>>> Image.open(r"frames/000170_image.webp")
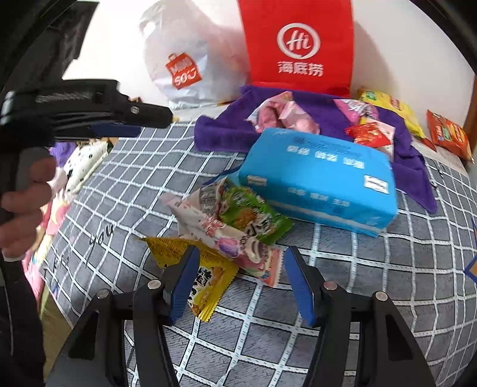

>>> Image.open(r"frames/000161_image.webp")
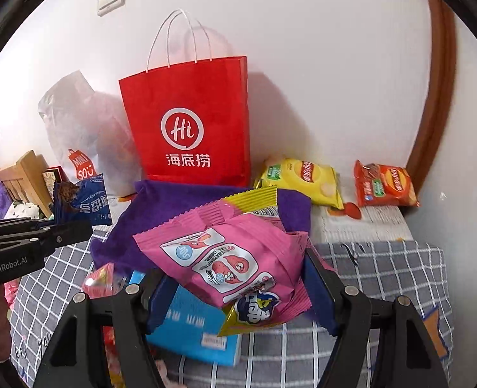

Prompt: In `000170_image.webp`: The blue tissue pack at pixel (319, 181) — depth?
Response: Close to 14.8 cm.

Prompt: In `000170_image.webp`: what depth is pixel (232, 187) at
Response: Depth: 16.6 cm.

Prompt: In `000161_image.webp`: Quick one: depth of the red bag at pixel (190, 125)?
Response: That's 32.5 cm.

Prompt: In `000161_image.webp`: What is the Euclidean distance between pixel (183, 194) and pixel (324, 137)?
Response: It's about 34.8 cm.

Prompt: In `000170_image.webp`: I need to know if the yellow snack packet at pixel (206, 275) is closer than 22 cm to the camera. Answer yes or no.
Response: Yes.

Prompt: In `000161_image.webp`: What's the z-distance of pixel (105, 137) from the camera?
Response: Pixel (105, 137) sits about 34.0 cm away.

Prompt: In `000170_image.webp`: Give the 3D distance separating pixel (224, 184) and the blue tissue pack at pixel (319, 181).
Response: Close to 9.5 cm.

